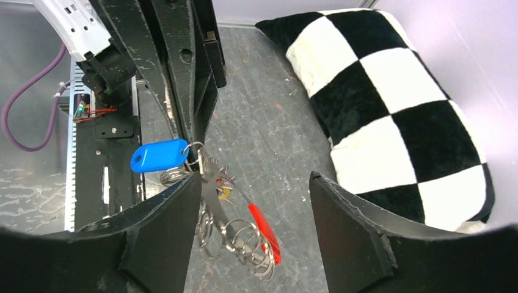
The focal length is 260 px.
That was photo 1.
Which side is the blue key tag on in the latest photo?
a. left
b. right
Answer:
a.
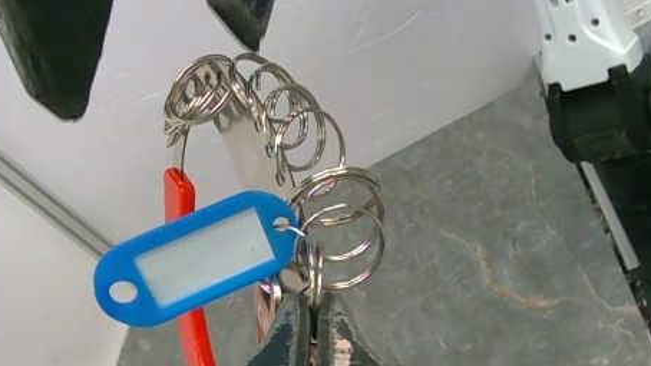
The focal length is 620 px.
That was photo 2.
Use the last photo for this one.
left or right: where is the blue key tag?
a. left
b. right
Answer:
a.
